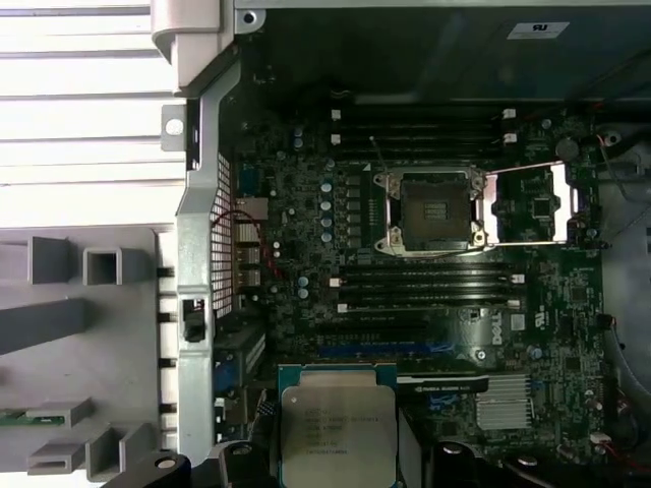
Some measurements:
range offset pixel 274,203 behind pixel 425,74	4.7 cm
pixel 233,431 depth	22.1 cm
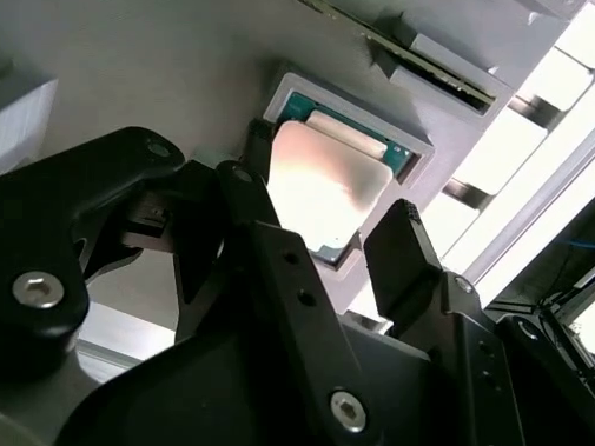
range offset pixel 524,265 behind pixel 351,101	5.7 cm
pixel 325,347 depth	7.4 cm
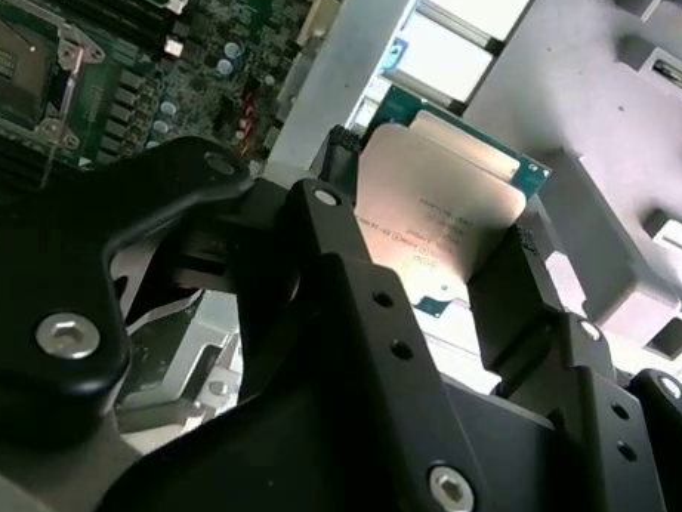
range offset pixel 660,364 behind pixel 218,287	32.5 cm
pixel 549,400 depth	10.2 cm
